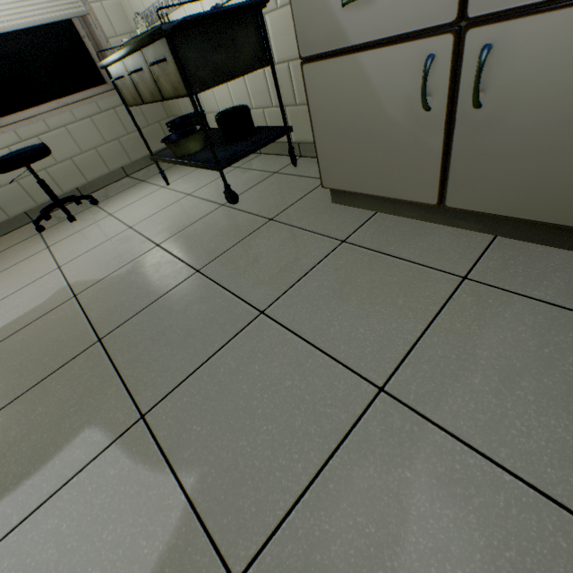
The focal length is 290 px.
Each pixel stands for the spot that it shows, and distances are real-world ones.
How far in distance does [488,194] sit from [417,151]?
282 millimetres

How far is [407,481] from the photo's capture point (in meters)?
0.60

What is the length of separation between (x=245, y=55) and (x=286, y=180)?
2.33ft

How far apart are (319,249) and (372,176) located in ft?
1.26

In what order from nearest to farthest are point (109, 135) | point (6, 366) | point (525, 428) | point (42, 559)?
1. point (525, 428)
2. point (42, 559)
3. point (6, 366)
4. point (109, 135)

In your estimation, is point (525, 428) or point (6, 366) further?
point (6, 366)

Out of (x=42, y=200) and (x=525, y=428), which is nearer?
(x=525, y=428)

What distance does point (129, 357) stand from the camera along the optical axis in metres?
1.07

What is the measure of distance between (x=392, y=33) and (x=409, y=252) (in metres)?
0.70

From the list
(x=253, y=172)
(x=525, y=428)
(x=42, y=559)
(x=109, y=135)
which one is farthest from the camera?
(x=109, y=135)

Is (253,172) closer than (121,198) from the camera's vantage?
Yes

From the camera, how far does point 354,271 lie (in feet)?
3.66

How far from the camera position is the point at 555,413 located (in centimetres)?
62

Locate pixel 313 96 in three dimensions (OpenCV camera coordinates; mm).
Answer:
(114, -798, 1201)

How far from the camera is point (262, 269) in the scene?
1.27 m

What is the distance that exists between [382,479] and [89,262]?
1.93m

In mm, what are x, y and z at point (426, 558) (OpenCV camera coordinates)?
(250, 485, 511)

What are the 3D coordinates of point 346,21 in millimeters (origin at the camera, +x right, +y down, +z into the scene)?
(199, -872, 944)

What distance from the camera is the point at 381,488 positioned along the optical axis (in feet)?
1.97

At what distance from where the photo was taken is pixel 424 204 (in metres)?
1.15

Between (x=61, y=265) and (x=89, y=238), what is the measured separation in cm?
31

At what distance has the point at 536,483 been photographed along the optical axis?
547mm

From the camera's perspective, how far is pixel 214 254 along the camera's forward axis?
1476mm
